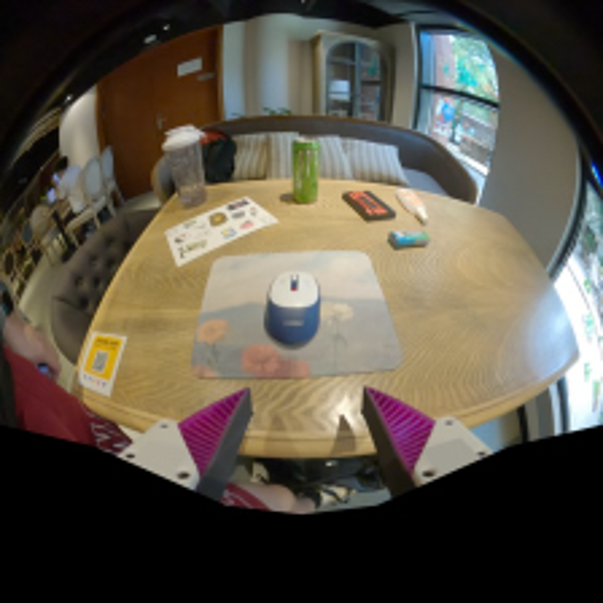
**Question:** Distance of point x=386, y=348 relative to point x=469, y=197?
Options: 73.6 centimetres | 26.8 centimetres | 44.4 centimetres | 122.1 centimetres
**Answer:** 122.1 centimetres

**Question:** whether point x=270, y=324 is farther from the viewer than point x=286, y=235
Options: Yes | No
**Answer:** No

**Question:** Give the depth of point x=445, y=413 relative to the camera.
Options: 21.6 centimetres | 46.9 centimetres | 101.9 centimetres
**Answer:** 21.6 centimetres

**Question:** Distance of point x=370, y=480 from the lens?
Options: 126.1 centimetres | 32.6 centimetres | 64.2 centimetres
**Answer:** 64.2 centimetres

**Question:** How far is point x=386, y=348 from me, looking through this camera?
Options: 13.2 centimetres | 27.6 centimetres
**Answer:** 27.6 centimetres

